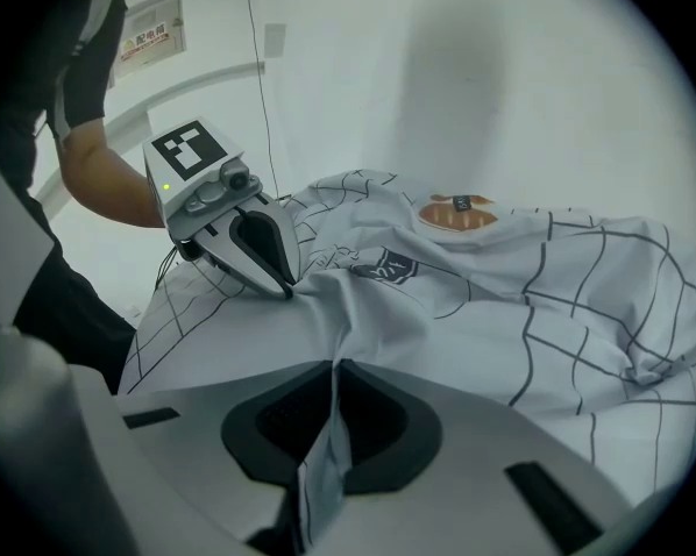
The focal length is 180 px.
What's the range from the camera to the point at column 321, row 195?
35.7 centimetres

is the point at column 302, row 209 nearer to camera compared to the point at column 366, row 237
no

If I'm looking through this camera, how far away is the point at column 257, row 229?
17.9 centimetres

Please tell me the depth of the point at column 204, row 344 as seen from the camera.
14.0 centimetres

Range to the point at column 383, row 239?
20.4 centimetres

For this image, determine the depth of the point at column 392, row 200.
28.2 centimetres

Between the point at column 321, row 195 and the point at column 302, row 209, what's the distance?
5.3 centimetres

